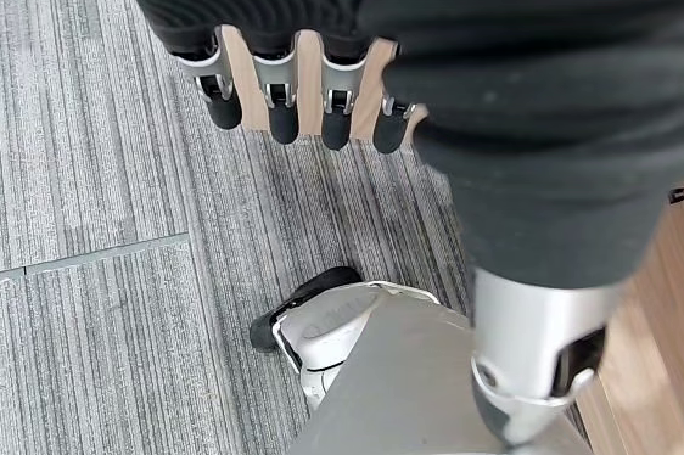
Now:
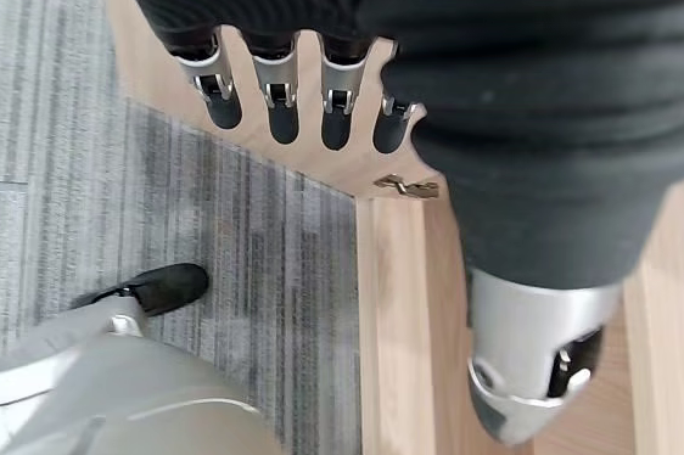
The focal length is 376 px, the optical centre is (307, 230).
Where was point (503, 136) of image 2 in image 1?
on the gripper
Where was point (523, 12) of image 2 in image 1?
on the gripper
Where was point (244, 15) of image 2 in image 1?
on the gripper
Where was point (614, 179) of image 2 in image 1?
on the gripper
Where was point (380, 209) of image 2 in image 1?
hidden
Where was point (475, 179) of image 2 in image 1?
on the gripper
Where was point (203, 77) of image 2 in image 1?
on the gripper
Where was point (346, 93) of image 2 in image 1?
on the gripper
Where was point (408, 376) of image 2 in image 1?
[619, 328]
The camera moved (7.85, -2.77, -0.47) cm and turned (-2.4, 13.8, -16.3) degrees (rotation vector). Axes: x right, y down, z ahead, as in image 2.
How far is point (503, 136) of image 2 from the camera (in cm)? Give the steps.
In image 1: it moves with the camera, so can't triangulate
Depth ≈ 5.2 cm
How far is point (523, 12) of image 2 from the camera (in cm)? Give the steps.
In image 1: it moves with the camera, so can't triangulate
Depth ≈ 4.4 cm
